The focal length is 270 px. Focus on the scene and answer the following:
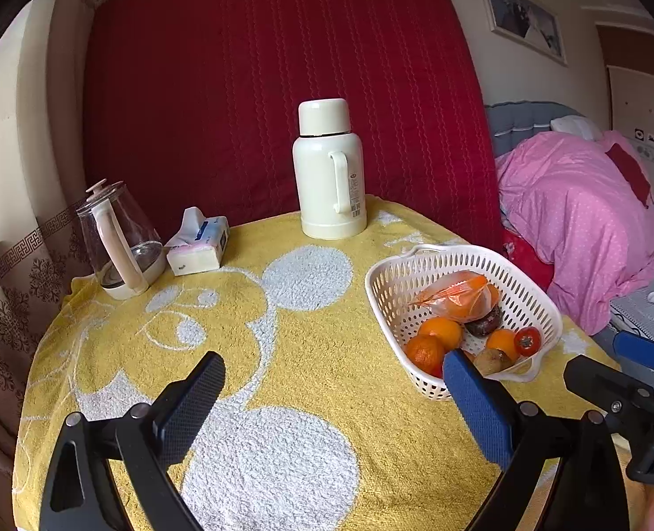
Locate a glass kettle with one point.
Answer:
[119, 244]

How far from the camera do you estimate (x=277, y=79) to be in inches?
32.24

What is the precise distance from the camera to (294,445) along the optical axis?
0.622 ft

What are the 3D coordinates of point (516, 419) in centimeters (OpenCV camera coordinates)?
(5.7, 4.6, 5.8)

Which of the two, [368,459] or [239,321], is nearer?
[368,459]

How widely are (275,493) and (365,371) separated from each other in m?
0.143

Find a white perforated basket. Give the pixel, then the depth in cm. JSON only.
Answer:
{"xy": [527, 293], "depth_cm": 22.4}

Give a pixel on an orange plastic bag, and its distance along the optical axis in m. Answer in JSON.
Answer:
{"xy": [458, 295], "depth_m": 0.221}

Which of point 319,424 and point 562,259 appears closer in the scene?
point 319,424

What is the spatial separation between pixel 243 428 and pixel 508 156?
1623 mm

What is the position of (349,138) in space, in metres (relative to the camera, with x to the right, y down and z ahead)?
(0.037, -0.212, 0.419)

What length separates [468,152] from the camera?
1.001 m

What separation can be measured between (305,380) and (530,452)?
0.226 metres

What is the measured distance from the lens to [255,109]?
2.750ft

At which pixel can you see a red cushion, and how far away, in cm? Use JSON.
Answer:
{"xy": [269, 93], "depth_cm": 83.1}

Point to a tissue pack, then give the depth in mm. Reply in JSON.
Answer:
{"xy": [198, 246], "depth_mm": 419}

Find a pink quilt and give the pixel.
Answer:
(576, 222)

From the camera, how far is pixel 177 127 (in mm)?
794

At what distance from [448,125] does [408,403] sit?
44.28 inches

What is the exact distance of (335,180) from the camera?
0.428 meters

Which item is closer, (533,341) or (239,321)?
(533,341)

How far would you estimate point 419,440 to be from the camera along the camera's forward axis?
0.179 meters

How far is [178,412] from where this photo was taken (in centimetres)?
6.9
